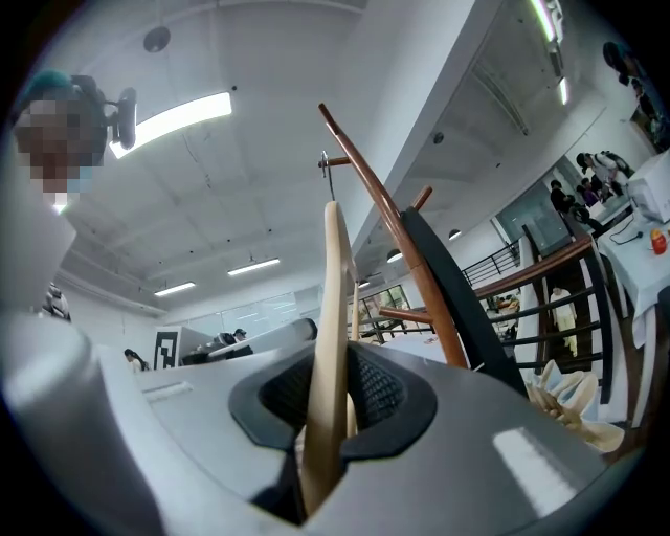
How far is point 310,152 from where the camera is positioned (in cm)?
219.4

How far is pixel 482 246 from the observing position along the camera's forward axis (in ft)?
14.77

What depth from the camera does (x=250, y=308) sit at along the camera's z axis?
3986 mm

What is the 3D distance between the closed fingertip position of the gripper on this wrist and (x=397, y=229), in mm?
212

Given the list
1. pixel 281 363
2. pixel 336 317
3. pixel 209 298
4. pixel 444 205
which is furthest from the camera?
pixel 444 205

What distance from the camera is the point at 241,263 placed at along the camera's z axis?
14.176 ft

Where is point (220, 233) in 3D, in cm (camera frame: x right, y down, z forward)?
(-270.8, -69.9, 309.6)

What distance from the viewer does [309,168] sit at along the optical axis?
2.47 m

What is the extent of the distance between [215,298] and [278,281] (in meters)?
1.98

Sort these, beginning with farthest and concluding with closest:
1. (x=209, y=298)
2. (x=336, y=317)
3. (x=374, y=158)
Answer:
(x=209, y=298), (x=374, y=158), (x=336, y=317)

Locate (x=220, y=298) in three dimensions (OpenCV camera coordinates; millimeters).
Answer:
(-3383, 988, 3856)

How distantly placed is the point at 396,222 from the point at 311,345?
234 millimetres

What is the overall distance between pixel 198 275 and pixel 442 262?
5686 millimetres

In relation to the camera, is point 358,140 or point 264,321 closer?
point 358,140

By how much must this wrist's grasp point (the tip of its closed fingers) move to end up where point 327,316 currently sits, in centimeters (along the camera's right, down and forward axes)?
(0.0, -1.9, -0.7)

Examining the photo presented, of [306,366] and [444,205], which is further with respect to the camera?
[444,205]

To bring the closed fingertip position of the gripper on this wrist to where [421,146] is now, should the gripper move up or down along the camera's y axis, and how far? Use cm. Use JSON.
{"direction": "up", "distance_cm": 99.3}

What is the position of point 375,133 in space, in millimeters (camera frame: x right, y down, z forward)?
(349, -1247, 1229)

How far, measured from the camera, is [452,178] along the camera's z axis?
3464 millimetres

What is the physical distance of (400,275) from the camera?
6.87 meters

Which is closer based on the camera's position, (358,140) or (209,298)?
(358,140)

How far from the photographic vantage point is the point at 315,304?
456.4cm

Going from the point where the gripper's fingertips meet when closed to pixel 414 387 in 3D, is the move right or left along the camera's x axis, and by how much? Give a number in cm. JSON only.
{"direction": "right", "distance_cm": 3.9}

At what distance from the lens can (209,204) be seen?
7.674ft

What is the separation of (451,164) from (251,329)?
21.841ft

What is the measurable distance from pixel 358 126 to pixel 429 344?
219.2 centimetres

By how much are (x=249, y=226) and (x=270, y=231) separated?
54.6 centimetres
